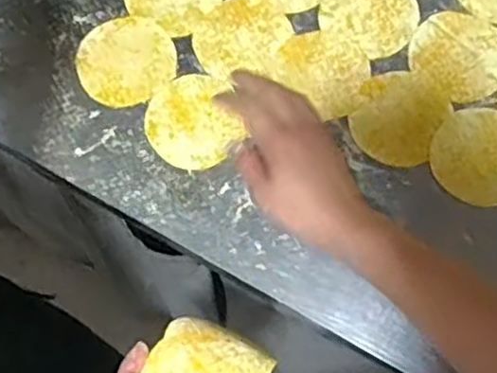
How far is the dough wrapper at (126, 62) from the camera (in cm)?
60.8
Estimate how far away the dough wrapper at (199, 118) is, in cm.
58.9
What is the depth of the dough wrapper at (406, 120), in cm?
58.9
